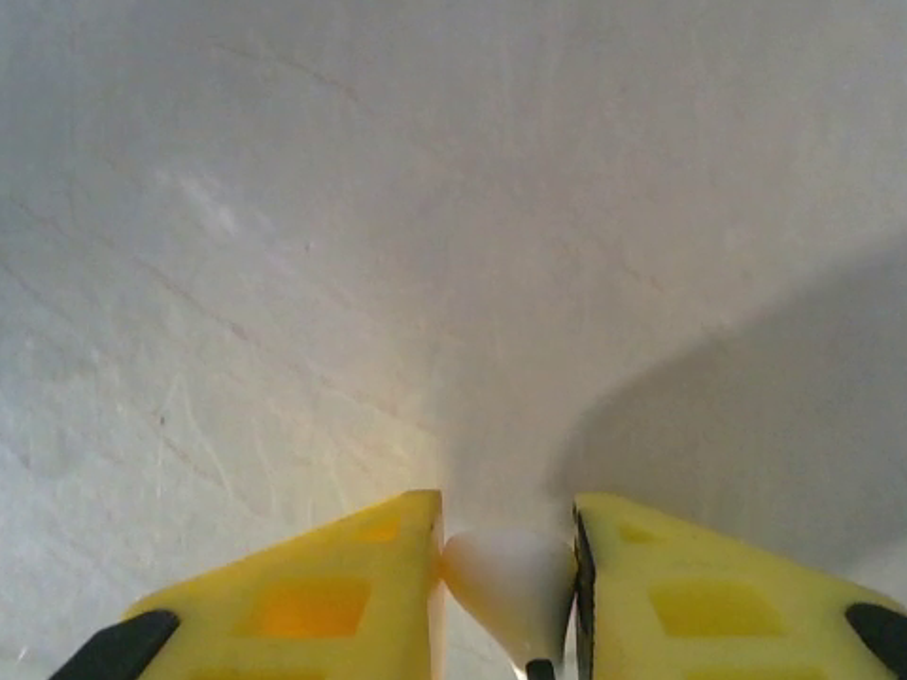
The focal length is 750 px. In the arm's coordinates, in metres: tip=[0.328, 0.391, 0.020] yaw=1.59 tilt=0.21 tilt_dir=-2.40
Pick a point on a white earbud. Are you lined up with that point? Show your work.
White earbud: at (509, 578)
Spot straight below the gripper: (509, 531)
Error right in the picture ≈ 0.002 m
Error up in the picture ≈ 0.001 m
Picture right, in the arm's axes = (cos(yaw), sin(yaw)) = (cos(1.59), sin(1.59)) = (-0.019, 1.000)
Picture up, in the arm's axes = (-sin(yaw), cos(yaw)) = (-1.000, -0.019)
Move = error right × picture right + error up × picture up = 0.002 × (-0.019, 1.000) + 0.001 × (-1.000, -0.019) = (-0.001, 0.002) m
Goal = tip + move = (0.328, 0.391) + (-0.001, 0.002) = (0.327, 0.393) m
Length of the move = √((-0.001)² + 0.002²) = 0.002 m
Lined up (within 0.02 m)? 0.002 < 0.02, so yes
